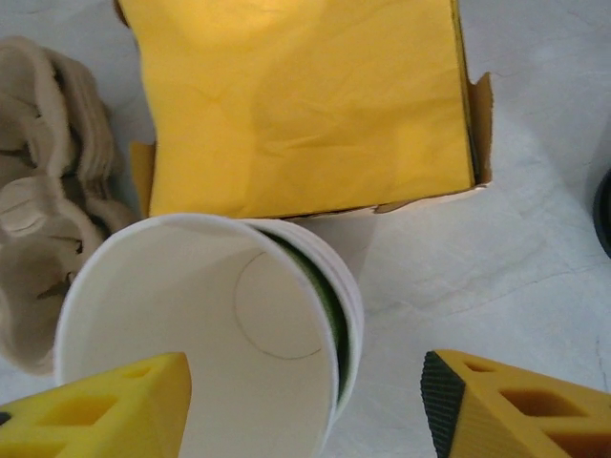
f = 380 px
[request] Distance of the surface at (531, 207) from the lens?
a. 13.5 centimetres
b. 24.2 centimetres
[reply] b
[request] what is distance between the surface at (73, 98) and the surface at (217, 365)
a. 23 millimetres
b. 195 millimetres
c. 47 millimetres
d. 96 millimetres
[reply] b
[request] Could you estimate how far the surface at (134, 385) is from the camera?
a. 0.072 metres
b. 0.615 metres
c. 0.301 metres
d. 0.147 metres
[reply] a
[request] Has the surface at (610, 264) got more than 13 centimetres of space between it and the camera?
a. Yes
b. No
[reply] a
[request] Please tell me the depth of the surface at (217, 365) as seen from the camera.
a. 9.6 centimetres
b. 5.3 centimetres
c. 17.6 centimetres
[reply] c
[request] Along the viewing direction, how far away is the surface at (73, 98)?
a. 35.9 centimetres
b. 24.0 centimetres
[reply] b
